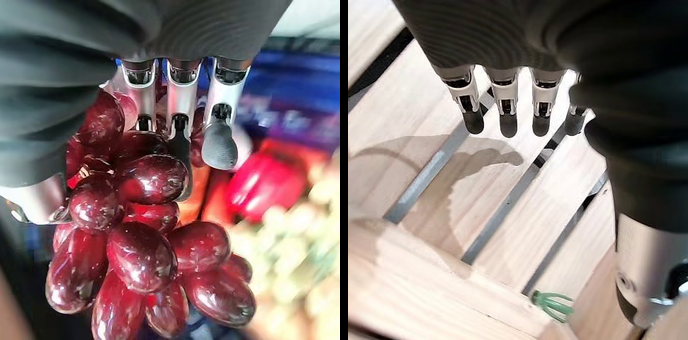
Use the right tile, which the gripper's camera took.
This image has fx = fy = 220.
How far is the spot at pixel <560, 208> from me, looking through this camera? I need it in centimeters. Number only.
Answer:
22.9
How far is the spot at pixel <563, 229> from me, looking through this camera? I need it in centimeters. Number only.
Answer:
23.1
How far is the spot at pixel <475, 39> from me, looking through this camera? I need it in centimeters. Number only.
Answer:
6.6
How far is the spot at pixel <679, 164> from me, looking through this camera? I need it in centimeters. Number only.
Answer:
4.3
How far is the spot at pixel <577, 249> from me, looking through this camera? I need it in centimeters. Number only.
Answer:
23.8
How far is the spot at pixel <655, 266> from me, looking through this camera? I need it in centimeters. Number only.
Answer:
5.6
